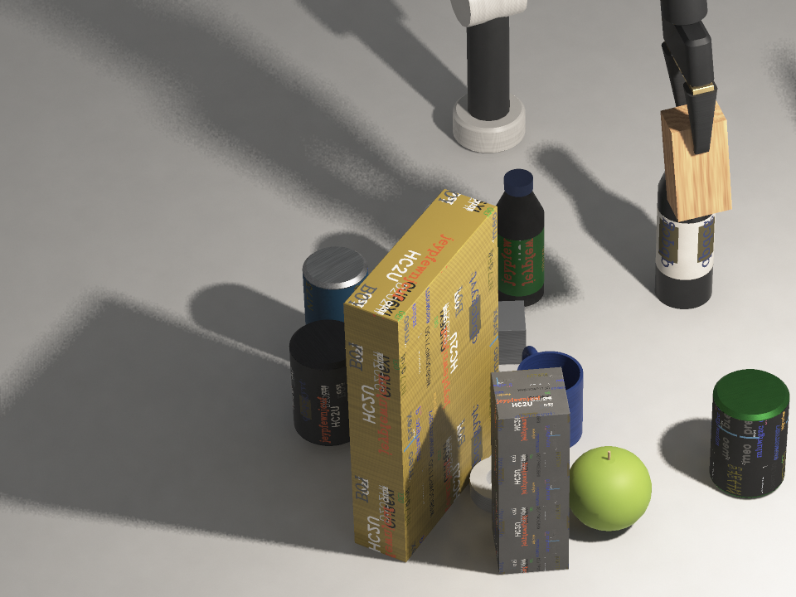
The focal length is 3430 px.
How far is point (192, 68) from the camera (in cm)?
391.2
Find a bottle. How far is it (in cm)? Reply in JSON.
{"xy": [520, 240], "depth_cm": 352.1}
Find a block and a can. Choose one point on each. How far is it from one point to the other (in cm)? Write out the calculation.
Block: at (693, 172), depth ≈ 324.6 cm
Can: at (320, 382), depth ≈ 336.5 cm
Offset in the image plane ≈ 40.9 cm
Depth offset = 336.5 − 324.6 = 11.9 cm
Straight-line distance = √(offset in the image plane² + depth offset²) = √(40.9² + 11.9²) = 42.6 cm
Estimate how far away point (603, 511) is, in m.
3.277
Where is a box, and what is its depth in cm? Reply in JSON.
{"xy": [422, 372], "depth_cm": 318.5}
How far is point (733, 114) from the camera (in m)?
3.820
